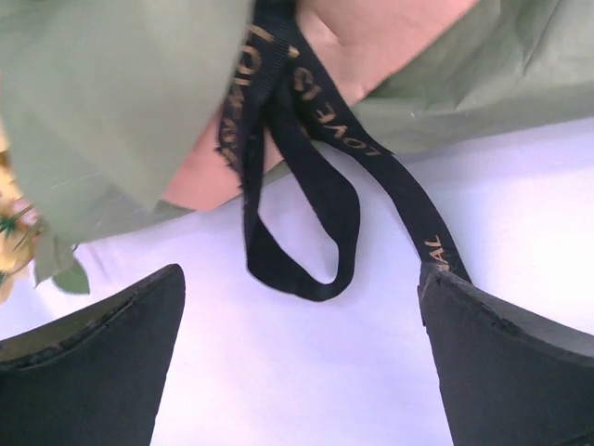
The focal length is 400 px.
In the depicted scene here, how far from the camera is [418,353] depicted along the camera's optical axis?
0.793 feet

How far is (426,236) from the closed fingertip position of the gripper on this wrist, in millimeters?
78

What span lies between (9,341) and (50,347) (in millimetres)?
13

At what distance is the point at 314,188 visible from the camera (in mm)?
204

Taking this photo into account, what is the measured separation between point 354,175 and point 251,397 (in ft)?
0.837

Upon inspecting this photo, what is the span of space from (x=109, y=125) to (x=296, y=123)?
86 millimetres

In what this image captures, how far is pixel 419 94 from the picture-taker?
0.489ft

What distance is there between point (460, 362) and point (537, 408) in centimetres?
3.6

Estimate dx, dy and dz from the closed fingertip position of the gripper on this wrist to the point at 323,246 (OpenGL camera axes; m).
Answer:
(0.015, 0.004, -0.092)

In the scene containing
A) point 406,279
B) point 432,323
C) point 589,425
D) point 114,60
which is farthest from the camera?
point 406,279

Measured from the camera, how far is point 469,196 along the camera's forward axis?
18.3 cm

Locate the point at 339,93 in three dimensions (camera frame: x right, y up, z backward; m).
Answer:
(0.016, 0.047, -0.145)

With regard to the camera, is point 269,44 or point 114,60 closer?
point 269,44

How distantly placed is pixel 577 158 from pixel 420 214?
0.067m

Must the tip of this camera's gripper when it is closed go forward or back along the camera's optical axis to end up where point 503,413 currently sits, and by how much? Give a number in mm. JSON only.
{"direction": "back", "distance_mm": 64}

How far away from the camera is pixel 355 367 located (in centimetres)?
27.7

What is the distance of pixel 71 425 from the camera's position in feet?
0.256

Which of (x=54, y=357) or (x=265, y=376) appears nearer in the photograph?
(x=54, y=357)

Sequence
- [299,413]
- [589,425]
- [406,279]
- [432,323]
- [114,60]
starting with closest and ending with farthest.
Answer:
[589,425] → [432,323] → [114,60] → [406,279] → [299,413]

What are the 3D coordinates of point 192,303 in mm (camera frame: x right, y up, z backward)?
(-90, -70, -346)

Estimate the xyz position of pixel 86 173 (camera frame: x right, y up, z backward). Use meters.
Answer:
(-0.118, 0.028, -0.226)

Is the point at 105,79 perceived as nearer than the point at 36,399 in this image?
No

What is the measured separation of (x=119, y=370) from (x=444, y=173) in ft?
0.504

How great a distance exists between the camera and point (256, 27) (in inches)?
5.61

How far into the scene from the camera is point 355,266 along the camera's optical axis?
0.235m

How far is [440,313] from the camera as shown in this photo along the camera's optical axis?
12.5cm

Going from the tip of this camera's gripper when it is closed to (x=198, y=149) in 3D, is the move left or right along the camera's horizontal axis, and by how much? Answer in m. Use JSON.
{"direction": "left", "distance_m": 0.047}
